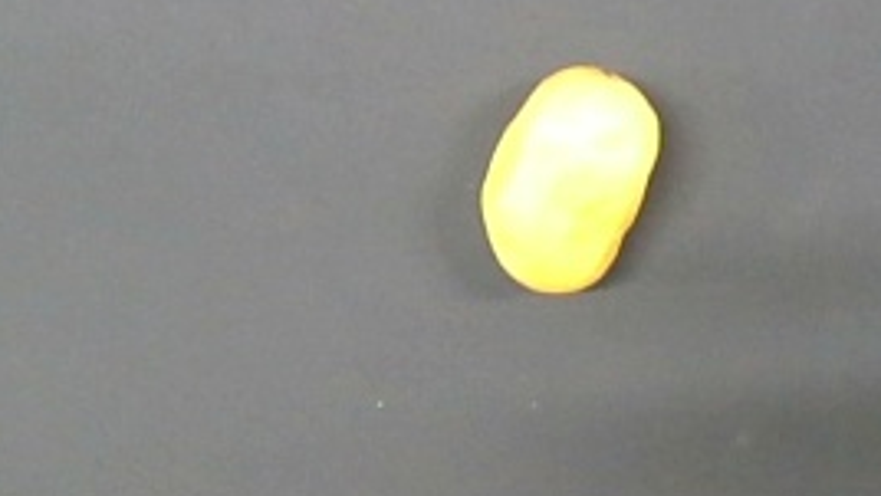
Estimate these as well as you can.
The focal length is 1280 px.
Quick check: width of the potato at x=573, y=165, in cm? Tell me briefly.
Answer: The potato at x=573, y=165 has a width of 5.9 cm.
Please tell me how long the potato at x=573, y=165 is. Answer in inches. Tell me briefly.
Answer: Taking its longest dimension, the potato at x=573, y=165 measures about 3.5 in.
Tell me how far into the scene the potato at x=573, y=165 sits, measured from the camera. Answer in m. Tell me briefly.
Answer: The potato at x=573, y=165 appears at a camera distance of 0.484 m.
